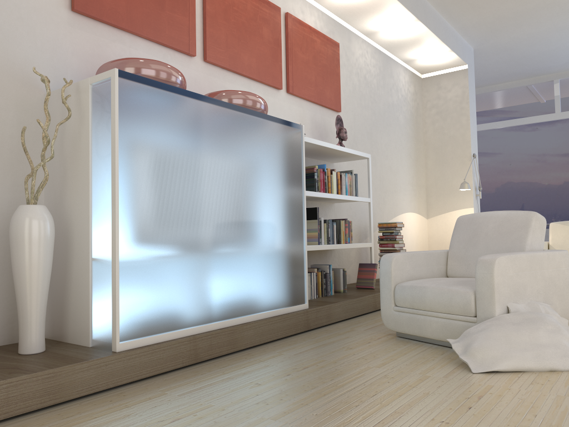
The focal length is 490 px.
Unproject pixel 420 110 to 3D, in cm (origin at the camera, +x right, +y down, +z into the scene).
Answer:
(213, -160, 769)

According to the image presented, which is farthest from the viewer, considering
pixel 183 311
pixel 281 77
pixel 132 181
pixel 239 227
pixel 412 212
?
pixel 412 212

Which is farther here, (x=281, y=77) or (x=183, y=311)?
(x=281, y=77)

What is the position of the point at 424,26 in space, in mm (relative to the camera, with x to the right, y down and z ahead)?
(1707, -2276, 6017)

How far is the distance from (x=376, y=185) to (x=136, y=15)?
3793 mm

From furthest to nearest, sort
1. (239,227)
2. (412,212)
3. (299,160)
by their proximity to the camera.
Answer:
1. (412,212)
2. (299,160)
3. (239,227)

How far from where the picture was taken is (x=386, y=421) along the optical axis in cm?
186

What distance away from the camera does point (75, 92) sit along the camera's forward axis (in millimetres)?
2655

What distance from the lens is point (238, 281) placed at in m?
3.11

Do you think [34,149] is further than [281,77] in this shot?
No

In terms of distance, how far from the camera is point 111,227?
2425mm

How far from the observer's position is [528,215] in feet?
10.9

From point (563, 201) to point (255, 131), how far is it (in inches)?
528

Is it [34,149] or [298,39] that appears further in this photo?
[298,39]

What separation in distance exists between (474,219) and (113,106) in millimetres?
2610

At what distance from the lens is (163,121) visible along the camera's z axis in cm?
268

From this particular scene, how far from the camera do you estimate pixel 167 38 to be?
357cm

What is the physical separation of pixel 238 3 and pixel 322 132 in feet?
5.34

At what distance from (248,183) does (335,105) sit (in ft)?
8.53

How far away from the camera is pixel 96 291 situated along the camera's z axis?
98.3 inches

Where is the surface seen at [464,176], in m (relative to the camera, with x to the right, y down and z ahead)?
(2.70, -0.55, 7.37)

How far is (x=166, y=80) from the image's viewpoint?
2.83m

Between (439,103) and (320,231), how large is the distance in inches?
166
